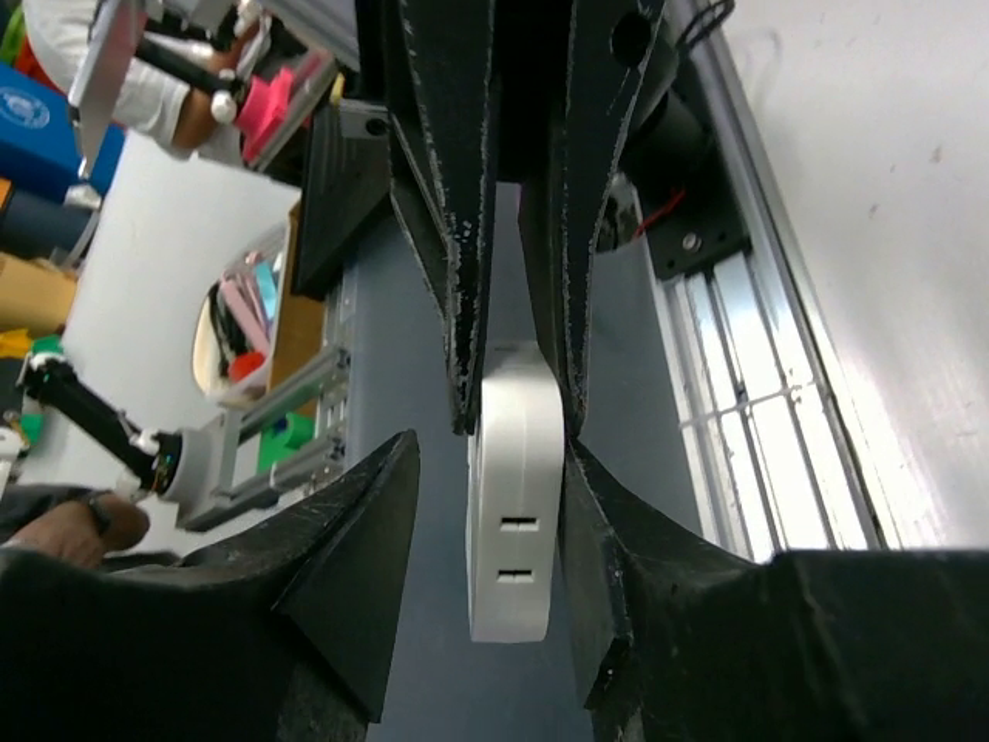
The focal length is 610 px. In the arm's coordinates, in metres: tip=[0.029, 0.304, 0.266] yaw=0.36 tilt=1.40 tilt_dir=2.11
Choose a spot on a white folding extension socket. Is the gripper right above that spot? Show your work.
White folding extension socket: at (516, 444)
Spot straight below the gripper: (856, 558)
Gap right in the picture ~ 0.020 m, after correcting for the viewing angle (in raw pixels, the point is left of the landing spot)
Gap up in the picture ~ -0.007 m, after correcting for the viewing angle (in raw pixels, the point is above the landing spot)
Picture right, in the arm's axes = (cos(yaw), sin(yaw)) = (cos(0.36), sin(0.36)) = (0.936, 0.352)
Picture up, in the arm's axes = (-sin(yaw), cos(yaw)) = (-0.352, 0.936)
Move = gap right * picture right + gap up * picture up = 0.020 * (0.936, 0.352) + (-0.007) * (-0.352, 0.936) = (0.021, 0.000) m
Target = tip + move = (0.029, 0.304) + (0.021, 0.000) = (0.050, 0.304) m
Distance to move = sqrt(0.021**2 + 0.000**2) = 0.021 m
Lined up (within 0.02 m)? 0.021 >= 0.02, so no
